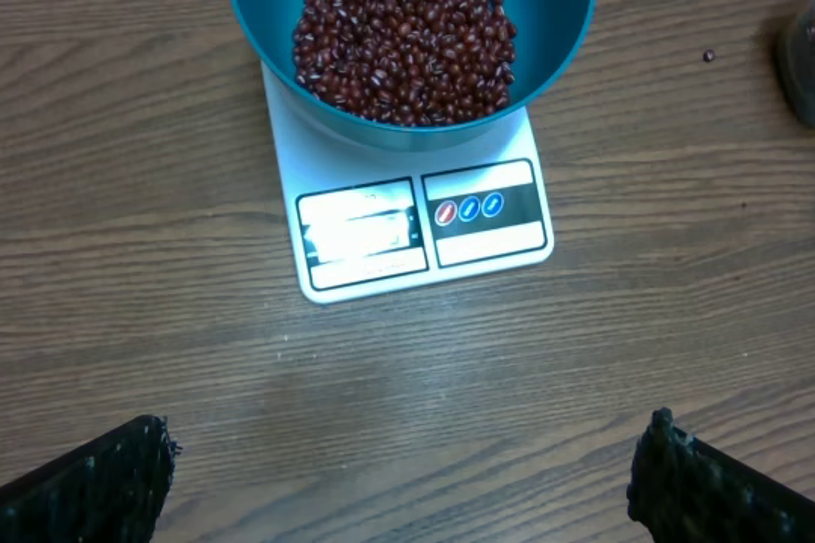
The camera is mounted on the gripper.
Query: What is the distance that the fingertips are from the light-blue bowl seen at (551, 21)? Roughly is fine. Tell me briefly.
Result: Roughly 0.24 metres.
Query: Within 0.05 metres, is the end effector aimed at the white scale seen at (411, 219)?
Result: Yes.
Query: What's the approach distance from the fingertips to the white scale? Roughly is fine. Tell me briefly.
Result: Something like 0.20 metres.
